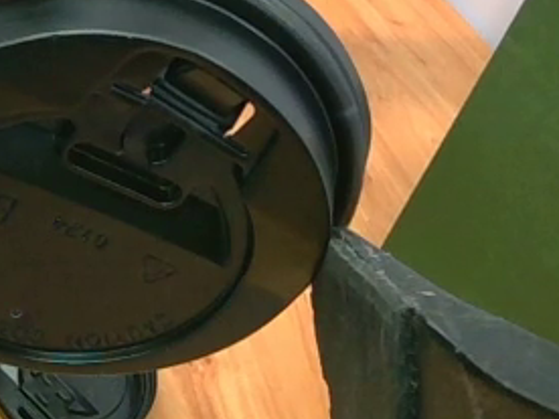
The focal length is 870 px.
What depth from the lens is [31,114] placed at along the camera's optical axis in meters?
0.120

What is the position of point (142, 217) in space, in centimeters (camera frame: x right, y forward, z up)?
(-2.1, 13.4, -0.1)

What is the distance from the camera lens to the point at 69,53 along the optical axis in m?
0.114

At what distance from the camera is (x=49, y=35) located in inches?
4.38

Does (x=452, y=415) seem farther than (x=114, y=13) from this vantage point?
No

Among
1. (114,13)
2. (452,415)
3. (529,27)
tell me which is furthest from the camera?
(529,27)

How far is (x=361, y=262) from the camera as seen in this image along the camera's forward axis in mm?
126

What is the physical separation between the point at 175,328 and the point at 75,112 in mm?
47

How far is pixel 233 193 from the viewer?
13.1 centimetres

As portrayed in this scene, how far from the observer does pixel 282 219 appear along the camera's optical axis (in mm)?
136

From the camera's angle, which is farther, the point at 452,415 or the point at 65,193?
the point at 65,193

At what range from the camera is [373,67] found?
31.40 inches

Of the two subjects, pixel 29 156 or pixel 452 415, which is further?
pixel 29 156

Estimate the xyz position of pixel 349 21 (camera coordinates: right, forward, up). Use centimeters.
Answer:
(6.4, 84.3, 18.1)

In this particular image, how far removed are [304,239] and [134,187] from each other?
2.8 cm

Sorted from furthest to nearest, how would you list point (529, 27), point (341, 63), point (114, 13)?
point (529, 27) > point (341, 63) > point (114, 13)

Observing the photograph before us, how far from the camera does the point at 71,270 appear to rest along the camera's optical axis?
0.139 m

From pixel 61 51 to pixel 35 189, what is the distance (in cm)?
2.5

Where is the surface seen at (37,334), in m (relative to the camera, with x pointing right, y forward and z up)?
(-0.042, 0.148, -0.022)

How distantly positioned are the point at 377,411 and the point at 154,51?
5.4 cm

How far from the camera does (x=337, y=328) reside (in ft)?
0.445

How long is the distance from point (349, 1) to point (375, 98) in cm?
15.2
